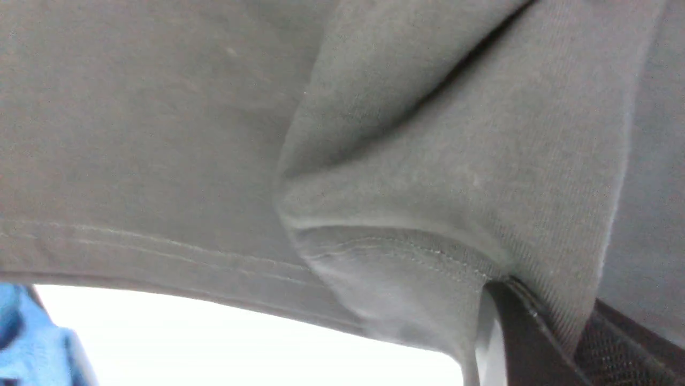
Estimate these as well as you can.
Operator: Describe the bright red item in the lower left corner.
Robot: It's blue, not red.
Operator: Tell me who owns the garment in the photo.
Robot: I can't tell who owns it from the photo.
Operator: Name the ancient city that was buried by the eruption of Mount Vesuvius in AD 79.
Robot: Pompeii
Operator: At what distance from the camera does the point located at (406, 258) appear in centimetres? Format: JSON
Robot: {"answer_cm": 15.2}
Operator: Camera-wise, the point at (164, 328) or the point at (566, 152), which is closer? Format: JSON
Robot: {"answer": "point at (566, 152)"}
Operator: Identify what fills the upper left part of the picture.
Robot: It's a piece of dark grey fabric with a stitched hem.
